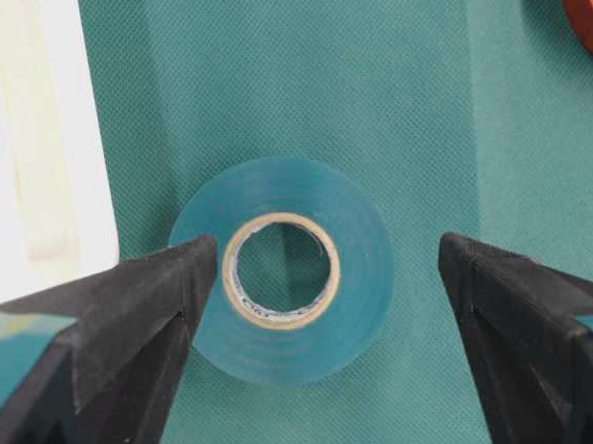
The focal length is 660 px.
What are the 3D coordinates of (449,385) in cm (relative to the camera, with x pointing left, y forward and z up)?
(-5.3, 22.6, -5.6)

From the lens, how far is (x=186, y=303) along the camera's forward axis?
151 mm

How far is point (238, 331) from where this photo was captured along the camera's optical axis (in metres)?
0.208

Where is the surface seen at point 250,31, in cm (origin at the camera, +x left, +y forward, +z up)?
(1.6, 22.4, 6.5)

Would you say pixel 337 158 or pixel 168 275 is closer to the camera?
pixel 168 275

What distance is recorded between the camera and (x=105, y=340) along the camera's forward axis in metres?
0.109

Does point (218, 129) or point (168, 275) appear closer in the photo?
point (168, 275)

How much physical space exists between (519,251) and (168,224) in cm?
12.0

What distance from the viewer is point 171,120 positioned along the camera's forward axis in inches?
8.86

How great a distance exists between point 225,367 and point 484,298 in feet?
0.342

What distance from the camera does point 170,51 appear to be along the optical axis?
225mm

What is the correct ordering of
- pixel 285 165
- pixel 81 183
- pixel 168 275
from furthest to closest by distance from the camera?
pixel 285 165 → pixel 81 183 → pixel 168 275

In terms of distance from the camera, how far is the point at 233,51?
225 millimetres

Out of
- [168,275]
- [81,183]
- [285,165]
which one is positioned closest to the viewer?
[168,275]

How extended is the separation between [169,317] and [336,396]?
0.336 feet

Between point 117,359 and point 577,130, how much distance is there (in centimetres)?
17.7

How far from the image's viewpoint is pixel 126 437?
124mm

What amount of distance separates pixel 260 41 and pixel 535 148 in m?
0.100

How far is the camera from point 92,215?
0.183m

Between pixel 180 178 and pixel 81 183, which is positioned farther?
pixel 180 178

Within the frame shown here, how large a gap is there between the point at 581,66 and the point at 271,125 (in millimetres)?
108

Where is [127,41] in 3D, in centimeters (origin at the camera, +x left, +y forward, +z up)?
(5.7, 22.5, 6.1)

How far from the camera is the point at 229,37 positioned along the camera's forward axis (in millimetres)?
224
